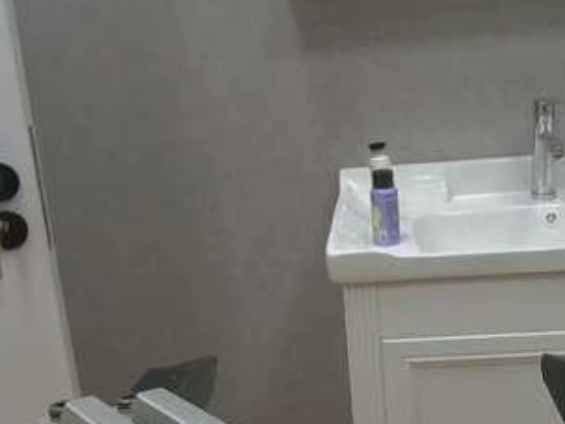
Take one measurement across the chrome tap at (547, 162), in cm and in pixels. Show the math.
True size ≈ 19.1 cm
Edge pixels: (546, 200), (550, 101)
Size in the image = √((550 - 546)² + (200 - 101)²) = 99 px
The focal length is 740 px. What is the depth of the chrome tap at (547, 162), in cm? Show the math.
Distance from the camera = focal length · true size / size in the image = 740 · 19.1 / 99 = 142.8 cm
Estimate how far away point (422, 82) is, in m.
1.45
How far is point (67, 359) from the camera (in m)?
1.03
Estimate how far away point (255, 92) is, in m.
1.47
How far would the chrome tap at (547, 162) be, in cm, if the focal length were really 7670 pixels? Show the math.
Distance from the camera = focal length · true size / size in the image = 7670 · 19.1 / 99 = 1479.8 cm
